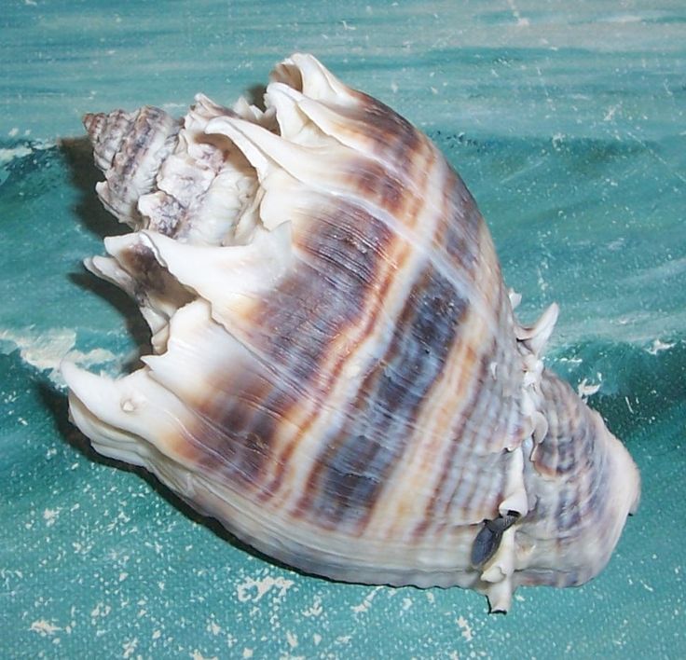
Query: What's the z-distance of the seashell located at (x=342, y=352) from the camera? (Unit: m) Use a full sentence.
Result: From where the picture was taken, the seashell located at (x=342, y=352) is about 0.240 metres away.
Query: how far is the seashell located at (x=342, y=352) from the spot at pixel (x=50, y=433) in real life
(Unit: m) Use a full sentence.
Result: Measured point to point, the spot at pixel (x=50, y=433) and the seashell located at (x=342, y=352) are 0.079 metres apart.
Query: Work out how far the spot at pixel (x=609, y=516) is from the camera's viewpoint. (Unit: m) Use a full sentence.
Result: The estimated depth of the spot at pixel (x=609, y=516) from the camera is 0.279 metres.
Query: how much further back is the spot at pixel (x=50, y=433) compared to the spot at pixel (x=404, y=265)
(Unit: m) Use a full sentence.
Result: The extra depth of the spot at pixel (x=50, y=433) over the spot at pixel (x=404, y=265) is 0.048 metres.
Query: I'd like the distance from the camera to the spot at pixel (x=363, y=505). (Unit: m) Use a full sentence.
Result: From the lens, the spot at pixel (x=363, y=505) is about 0.248 metres away.
